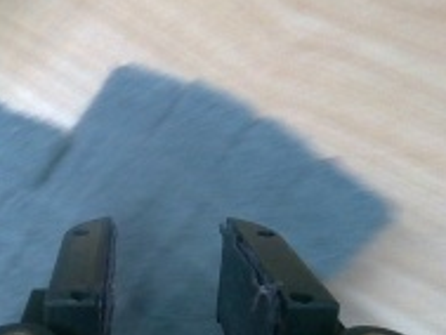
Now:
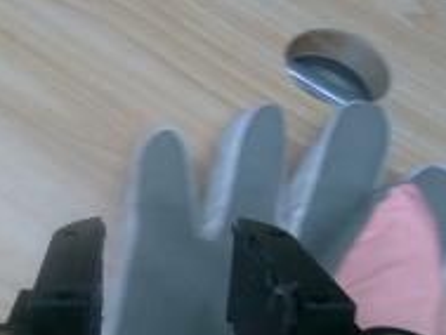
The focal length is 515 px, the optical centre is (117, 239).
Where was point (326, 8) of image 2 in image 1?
out of view
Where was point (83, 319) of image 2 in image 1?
on the gripper
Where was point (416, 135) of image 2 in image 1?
out of view
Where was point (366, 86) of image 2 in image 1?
out of view
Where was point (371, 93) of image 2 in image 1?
out of view
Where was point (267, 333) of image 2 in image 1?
on the gripper
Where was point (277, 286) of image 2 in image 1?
on the gripper
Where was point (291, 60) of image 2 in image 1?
out of view
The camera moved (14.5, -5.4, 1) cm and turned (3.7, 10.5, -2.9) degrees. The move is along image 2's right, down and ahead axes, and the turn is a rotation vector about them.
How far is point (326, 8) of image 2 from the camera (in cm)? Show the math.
In image 1: out of view, so can't triangulate
Estimated depth ≈ 26.0 cm
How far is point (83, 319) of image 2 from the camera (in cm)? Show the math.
In image 1: it moves with the camera, so can't triangulate
Estimated depth ≈ 7.7 cm
